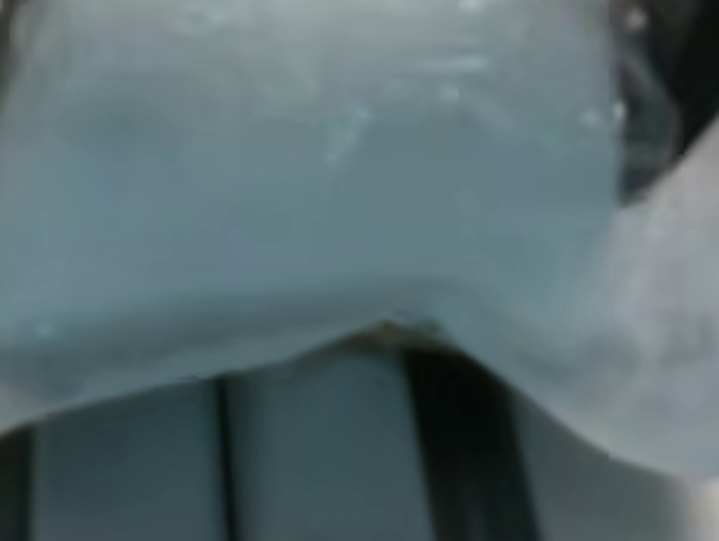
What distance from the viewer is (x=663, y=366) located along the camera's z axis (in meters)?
0.114

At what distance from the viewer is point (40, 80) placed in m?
0.094

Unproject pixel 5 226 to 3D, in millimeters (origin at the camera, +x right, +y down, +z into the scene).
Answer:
(-24, -3, 97)

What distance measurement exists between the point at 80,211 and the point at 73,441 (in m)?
0.023

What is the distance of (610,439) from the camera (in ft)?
0.375

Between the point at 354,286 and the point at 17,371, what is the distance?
0.025m

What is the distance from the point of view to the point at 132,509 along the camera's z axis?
10.9 cm

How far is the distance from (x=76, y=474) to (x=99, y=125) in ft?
0.100

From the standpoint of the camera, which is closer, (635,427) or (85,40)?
(85,40)

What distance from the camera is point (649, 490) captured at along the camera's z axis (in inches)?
4.74

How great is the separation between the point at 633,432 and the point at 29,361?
46 millimetres

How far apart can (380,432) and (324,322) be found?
17mm

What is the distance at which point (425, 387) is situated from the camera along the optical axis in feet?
0.408

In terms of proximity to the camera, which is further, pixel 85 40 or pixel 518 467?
pixel 518 467

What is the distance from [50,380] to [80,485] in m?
0.010

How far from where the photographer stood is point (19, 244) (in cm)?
9.7

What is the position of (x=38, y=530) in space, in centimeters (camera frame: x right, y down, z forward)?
(-2.4, 1.9, 10.7)

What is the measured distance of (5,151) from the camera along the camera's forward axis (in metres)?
0.095

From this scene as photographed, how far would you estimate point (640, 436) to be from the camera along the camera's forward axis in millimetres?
115

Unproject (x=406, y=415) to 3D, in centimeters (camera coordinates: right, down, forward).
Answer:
(0.4, 1.2, 11.9)
